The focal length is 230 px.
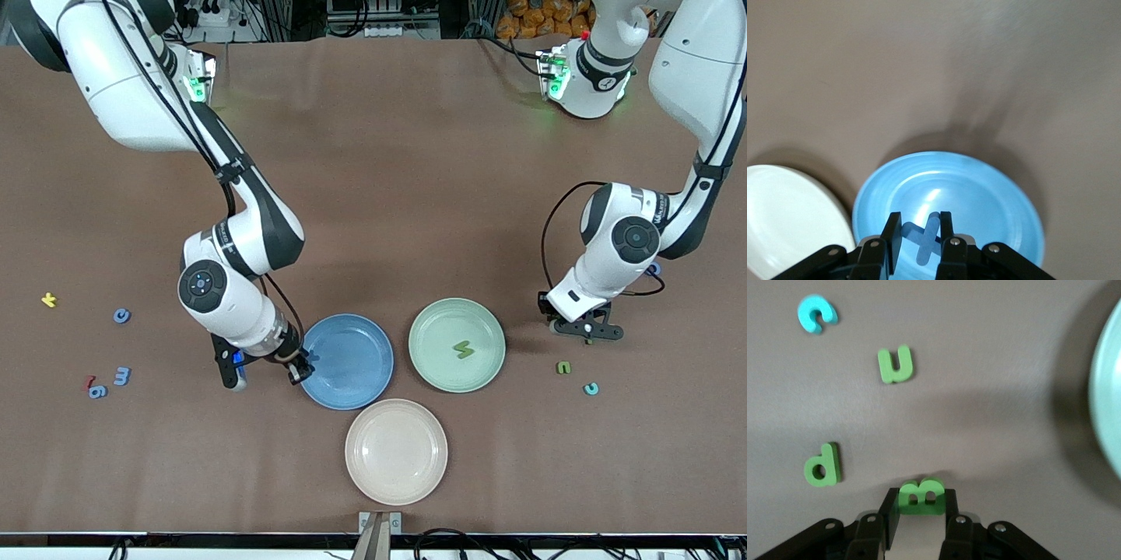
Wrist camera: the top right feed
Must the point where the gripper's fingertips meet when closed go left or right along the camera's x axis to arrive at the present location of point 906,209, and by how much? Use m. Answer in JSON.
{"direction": "left", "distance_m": 0.021}

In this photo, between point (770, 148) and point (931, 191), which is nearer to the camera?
point (931, 191)

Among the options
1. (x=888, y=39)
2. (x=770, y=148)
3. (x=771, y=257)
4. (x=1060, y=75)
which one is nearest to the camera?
(x=1060, y=75)

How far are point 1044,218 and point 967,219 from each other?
0.081 meters

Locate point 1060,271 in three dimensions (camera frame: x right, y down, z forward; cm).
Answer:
(13.9, 14.5, 24.9)

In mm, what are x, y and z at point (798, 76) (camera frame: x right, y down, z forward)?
(-151, -71, 248)

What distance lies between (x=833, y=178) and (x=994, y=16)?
0.817ft

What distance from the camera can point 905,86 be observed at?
22.6 centimetres

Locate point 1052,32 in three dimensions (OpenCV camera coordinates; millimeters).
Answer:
(98, -91, 188)

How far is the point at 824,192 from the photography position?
0.266 m

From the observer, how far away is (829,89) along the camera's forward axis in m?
0.244

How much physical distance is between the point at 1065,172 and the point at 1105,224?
0.069 meters

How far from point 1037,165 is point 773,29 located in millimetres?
307

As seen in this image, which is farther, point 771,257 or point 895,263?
point 771,257

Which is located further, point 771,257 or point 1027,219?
point 771,257

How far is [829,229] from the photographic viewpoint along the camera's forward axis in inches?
11.35

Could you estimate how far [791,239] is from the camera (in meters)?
0.310

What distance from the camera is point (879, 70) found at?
22.7cm

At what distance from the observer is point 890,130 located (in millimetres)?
242

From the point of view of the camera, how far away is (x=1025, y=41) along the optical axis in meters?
0.194

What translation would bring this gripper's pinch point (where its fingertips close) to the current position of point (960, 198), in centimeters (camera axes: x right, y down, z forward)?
(3.6, -0.1, 7.0)

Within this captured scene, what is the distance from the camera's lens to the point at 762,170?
10.93 inches

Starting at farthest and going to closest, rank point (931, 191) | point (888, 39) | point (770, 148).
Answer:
point (770, 148)
point (931, 191)
point (888, 39)

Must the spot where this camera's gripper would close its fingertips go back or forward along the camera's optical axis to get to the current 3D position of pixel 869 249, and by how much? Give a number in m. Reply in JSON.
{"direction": "back", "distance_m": 0.052}

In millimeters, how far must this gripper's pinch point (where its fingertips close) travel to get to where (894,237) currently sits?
36

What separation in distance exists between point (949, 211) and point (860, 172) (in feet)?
0.483

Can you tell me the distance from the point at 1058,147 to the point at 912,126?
0.144 metres
